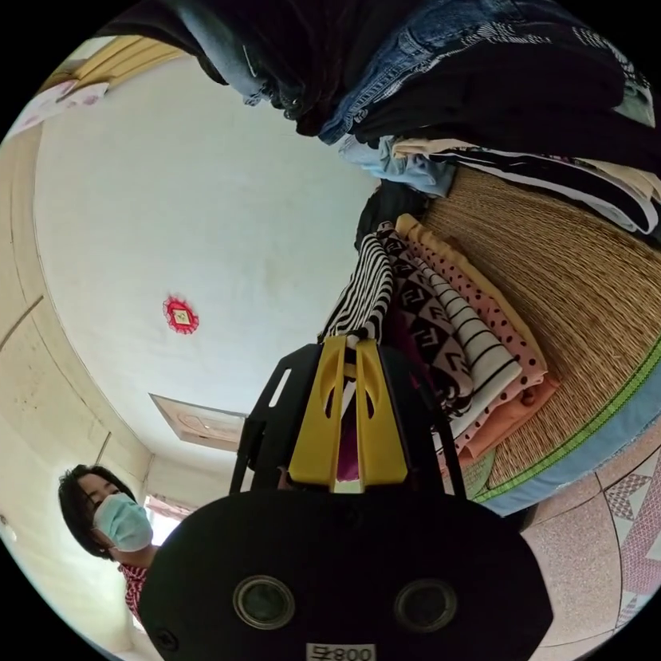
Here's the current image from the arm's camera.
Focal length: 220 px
Seen from the camera, the point at <269, 218> lies at a depth of 113 cm.
Seen from the camera, the point at <231, 445> lies at a depth of 304 cm.
Seen from the camera, the point at <223, 175> lies at a depth of 98 cm.
Seen from the camera, the point at <501, 194> lies at a depth of 35 cm.
